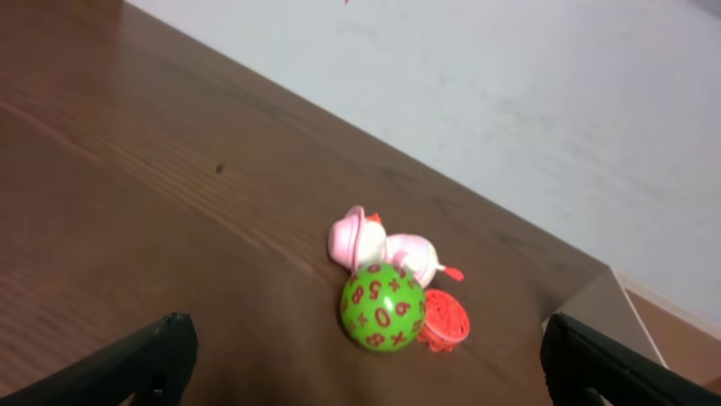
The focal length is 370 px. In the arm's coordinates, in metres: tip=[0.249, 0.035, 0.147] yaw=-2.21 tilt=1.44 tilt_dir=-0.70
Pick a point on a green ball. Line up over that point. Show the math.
Green ball: pixel (383, 307)
Where the gripper would land: below the image
Error right in the image ≈ 0.066 m
Error up in the image ≈ 0.109 m
Image right, in the arm's axes = (cos(yaw), sin(yaw)) = (cos(-2.21), sin(-2.21)) = (-0.597, -0.803)
Image up, in the arm's axes = (-sin(yaw), cos(yaw)) = (0.803, -0.597)
Move = error right × image right + error up × image up = 0.066 × (-0.597, -0.803) + 0.109 × (0.803, -0.597) = (0.048, -0.118) m
Goal = tip + move = (0.249, 0.035) + (0.048, -0.118) = (0.297, -0.083) m
Length of the move = √(0.048² + (-0.118)²) = 0.127 m
Lined up to begin with (within 0.02 m)? 0.127 ≥ 0.02, so no
